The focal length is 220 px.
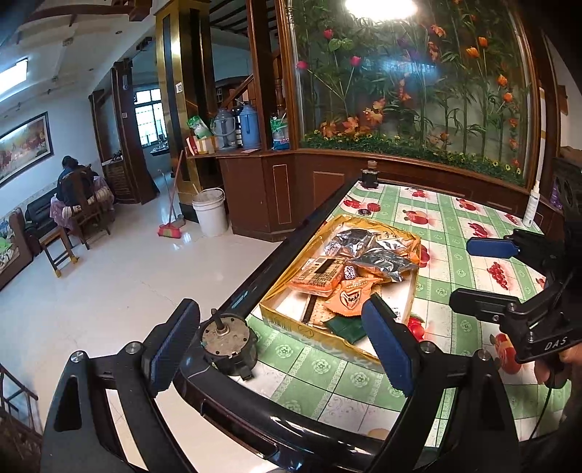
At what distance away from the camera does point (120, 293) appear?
142.9 cm

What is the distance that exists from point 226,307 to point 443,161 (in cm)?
148.1

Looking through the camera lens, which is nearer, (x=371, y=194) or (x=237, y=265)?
(x=371, y=194)

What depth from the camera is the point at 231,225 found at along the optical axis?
2.131 m

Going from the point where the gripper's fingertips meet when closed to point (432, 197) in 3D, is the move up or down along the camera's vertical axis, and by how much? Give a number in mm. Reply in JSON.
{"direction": "up", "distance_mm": 175}

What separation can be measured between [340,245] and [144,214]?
3.149 metres

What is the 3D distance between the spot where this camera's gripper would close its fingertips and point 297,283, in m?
0.179

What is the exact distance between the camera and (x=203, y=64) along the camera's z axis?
1620mm

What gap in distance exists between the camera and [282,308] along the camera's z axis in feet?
1.057

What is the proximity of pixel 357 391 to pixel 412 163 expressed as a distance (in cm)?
134.5

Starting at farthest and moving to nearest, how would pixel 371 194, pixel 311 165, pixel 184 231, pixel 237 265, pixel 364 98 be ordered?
pixel 184 231 → pixel 237 265 → pixel 311 165 → pixel 364 98 → pixel 371 194

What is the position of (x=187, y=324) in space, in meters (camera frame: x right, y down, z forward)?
(-0.045, 0.042, 0.097)

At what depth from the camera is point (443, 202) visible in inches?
23.45

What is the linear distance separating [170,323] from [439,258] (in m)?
0.477

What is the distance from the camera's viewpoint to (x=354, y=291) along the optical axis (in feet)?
0.951

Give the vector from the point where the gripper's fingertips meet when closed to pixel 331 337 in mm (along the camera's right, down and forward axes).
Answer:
(58, 75, 97)

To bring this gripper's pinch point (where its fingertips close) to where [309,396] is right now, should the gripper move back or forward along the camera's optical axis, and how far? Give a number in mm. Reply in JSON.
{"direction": "forward", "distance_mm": 74}

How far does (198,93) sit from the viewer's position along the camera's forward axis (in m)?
1.742

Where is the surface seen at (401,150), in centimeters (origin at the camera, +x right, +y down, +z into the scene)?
(79.5, -57.7, 122.4)

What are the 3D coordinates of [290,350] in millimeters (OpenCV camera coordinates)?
(14, 144, 263)

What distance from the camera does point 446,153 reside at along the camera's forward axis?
3.486ft

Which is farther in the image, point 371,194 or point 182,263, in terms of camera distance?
point 182,263

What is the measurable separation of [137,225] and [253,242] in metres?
1.742

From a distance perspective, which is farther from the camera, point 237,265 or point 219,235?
point 219,235

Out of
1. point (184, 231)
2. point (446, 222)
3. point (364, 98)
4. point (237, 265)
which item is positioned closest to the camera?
point (446, 222)

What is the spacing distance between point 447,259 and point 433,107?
3.998ft

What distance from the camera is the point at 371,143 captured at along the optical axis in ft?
4.263
